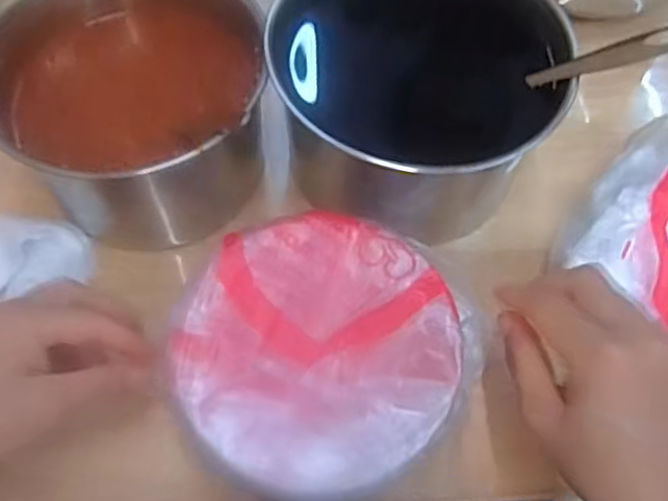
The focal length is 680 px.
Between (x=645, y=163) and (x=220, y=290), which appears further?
(x=645, y=163)

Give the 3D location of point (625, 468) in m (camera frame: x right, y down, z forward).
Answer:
(0.122, 0.091, 0.285)

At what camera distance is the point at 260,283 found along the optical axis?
0.34 m

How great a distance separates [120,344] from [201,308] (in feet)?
0.20

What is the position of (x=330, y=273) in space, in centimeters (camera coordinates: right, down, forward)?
(-0.2, 1.2, 35.0)

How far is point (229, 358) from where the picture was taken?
0.33m

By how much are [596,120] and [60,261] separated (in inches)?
14.83

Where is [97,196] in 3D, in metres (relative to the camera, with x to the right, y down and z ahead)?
(-0.145, -0.033, 0.423)

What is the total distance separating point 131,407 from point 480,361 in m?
0.19

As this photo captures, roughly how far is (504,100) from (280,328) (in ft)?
0.61

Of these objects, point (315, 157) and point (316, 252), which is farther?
point (315, 157)

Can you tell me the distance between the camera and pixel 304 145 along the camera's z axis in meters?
0.42

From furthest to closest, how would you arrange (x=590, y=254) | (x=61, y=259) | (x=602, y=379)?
(x=61, y=259), (x=590, y=254), (x=602, y=379)

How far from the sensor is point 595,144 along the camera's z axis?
47.3cm

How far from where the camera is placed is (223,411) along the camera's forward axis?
1.035 feet

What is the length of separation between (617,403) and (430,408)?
82 mm

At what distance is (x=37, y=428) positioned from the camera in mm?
331

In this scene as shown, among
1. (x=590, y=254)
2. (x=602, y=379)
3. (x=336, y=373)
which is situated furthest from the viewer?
(x=590, y=254)

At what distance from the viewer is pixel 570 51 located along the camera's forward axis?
38.2cm

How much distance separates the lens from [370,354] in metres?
0.33

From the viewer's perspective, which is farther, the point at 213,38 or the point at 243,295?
the point at 213,38

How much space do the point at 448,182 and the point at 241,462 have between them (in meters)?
0.20

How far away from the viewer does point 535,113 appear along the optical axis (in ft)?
1.28
